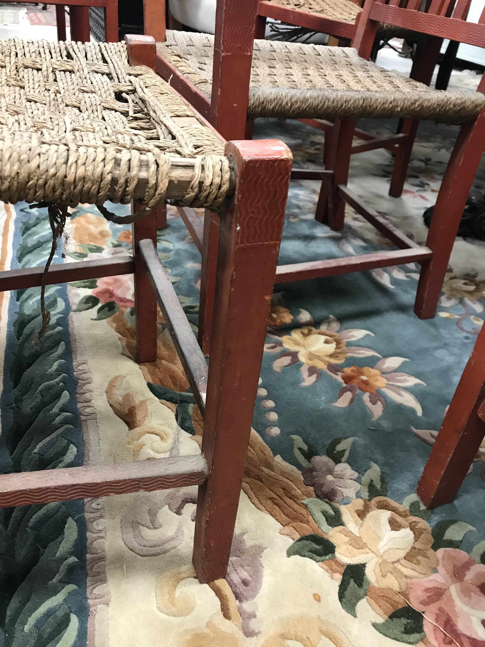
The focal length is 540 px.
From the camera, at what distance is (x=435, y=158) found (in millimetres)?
2002

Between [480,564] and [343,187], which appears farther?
[343,187]

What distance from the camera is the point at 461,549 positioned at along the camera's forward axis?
697 mm

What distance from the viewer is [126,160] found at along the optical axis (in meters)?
0.41

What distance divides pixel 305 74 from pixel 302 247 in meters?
0.49

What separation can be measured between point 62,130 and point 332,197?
40.8 inches

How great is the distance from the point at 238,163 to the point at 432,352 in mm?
773

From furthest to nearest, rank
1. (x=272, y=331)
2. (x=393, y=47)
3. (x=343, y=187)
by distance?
1. (x=393, y=47)
2. (x=343, y=187)
3. (x=272, y=331)

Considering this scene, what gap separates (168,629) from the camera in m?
0.58

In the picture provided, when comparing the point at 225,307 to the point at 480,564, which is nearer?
the point at 225,307

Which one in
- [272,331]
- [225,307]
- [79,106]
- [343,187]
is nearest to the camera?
[225,307]

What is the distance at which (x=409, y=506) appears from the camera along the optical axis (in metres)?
0.75

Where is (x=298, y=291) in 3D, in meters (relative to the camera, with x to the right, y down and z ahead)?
(0.13, -0.07, 1.21)

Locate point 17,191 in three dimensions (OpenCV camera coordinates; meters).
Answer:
(-0.16, -0.09, 0.38)

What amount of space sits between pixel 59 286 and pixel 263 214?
0.80 m

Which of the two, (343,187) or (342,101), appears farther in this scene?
(343,187)

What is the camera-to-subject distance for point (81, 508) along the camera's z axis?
69cm

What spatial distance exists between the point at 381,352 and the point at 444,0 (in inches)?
25.8

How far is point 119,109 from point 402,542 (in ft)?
2.04

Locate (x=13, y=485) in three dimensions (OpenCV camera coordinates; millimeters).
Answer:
(-213, 150, 501)

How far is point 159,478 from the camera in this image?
538mm

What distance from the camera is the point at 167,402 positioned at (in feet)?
2.85

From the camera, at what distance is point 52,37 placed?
304 centimetres
